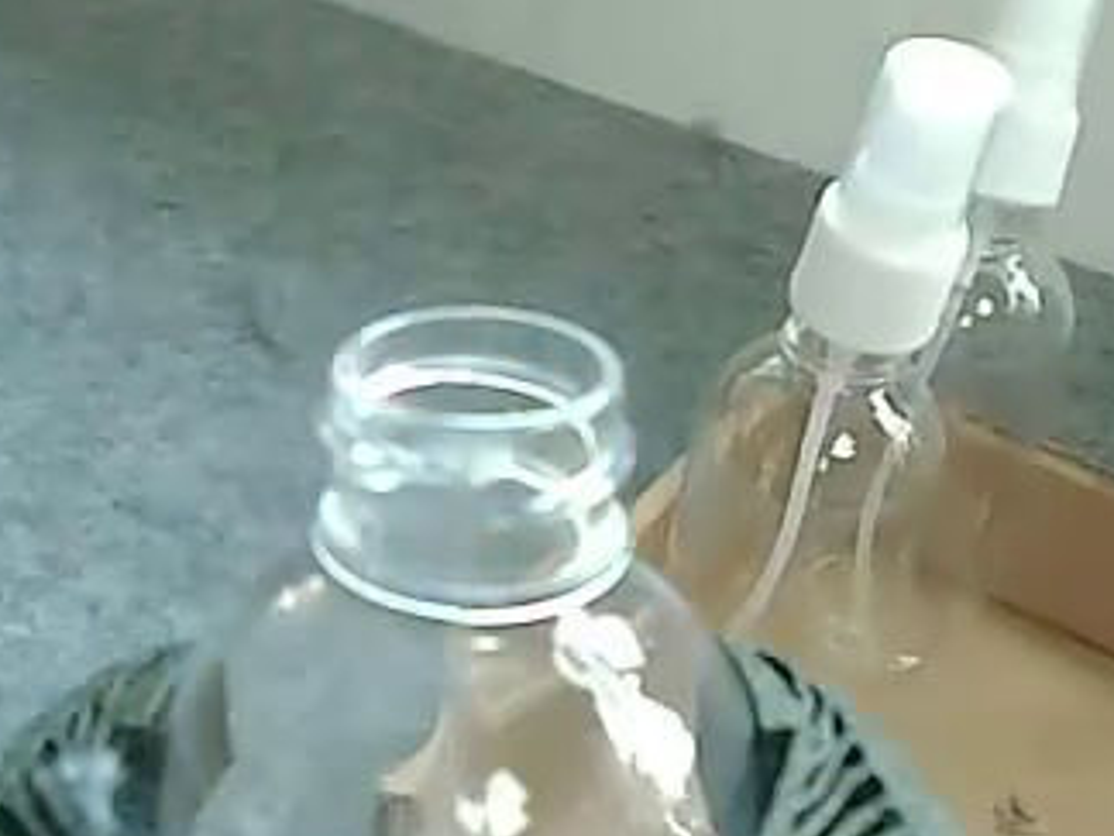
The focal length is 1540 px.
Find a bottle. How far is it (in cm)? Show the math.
Location: (459, 758)
Edge pixels: (170, 756), (747, 756)
Size in pixels = 747 − 170 = 577 px
Physical size ≈ 4.0 cm
Depth = focal length × physical size ÷ size in pixels = 1540 × 4.0 ÷ 577 = 10.7 cm
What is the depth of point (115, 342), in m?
0.40
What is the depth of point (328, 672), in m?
0.10
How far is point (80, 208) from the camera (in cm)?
45.7
